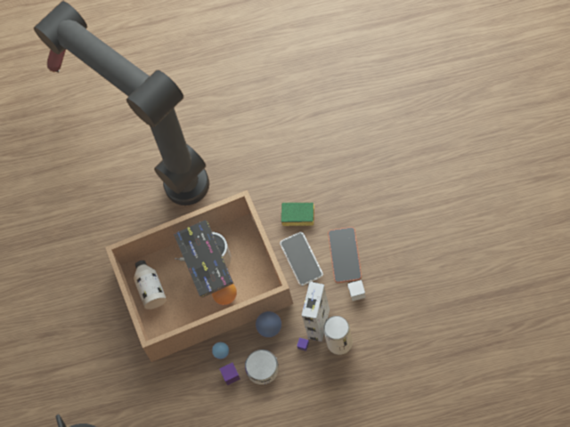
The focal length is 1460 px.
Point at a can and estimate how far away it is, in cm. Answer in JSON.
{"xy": [262, 366], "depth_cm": 373.9}
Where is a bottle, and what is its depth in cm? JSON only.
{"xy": [149, 286], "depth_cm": 382.9}
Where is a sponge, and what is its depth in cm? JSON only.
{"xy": [297, 213], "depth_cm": 390.3}
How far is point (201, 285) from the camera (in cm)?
376.3
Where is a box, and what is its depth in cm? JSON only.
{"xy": [203, 259], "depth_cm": 377.4}
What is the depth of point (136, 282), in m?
3.852
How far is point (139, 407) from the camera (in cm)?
376.7
